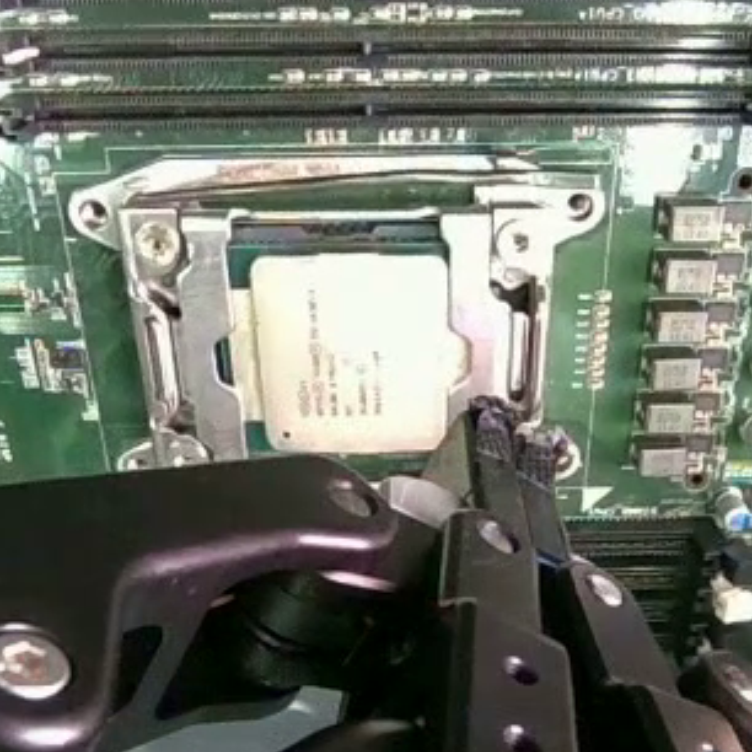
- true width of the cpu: 1.8 inches
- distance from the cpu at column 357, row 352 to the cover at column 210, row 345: 1.2 inches
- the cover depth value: 7.7 inches
